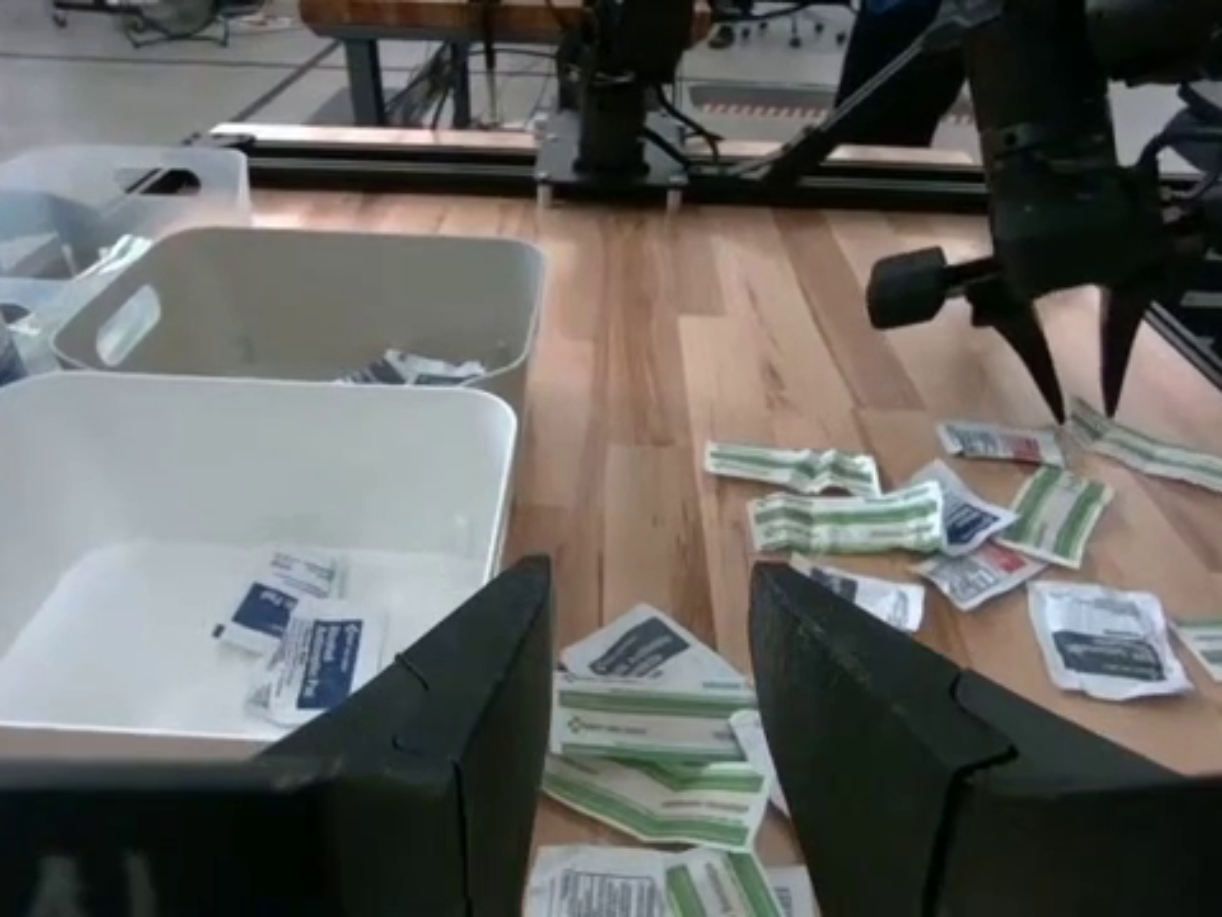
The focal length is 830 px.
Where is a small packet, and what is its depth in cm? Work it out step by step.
Position in the image: (1098, 625)
Edge pixels: (1039, 640), (1167, 640)
Size in pixels = 1167 - 1039 = 128 px
True size ≈ 5.0 cm
Depth = focal length · true size / size in pixels = 830 · 5.0 / 128 = 32.4 cm
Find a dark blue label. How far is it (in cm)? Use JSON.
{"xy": [334, 648], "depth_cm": 29.6}
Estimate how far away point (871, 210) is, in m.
0.688
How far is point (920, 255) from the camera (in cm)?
43.7
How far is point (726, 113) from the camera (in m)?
3.491
